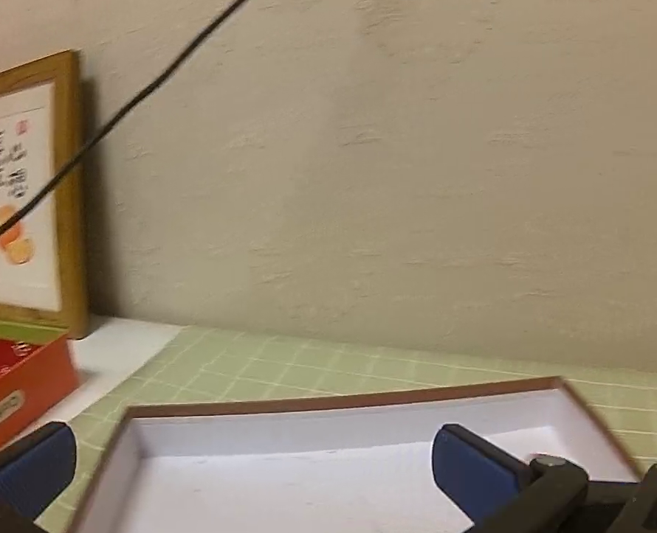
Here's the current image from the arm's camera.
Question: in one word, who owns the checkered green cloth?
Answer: unknown

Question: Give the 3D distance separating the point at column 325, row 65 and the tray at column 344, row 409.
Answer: 32.6 centimeters

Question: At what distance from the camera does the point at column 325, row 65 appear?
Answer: 51.4 centimeters

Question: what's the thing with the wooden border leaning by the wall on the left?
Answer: a framed picture

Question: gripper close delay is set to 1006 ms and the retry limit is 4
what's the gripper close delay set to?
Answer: the gripper close delay is set to 1006 ms.

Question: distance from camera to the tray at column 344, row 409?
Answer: 38.0 centimeters

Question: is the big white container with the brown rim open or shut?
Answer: open

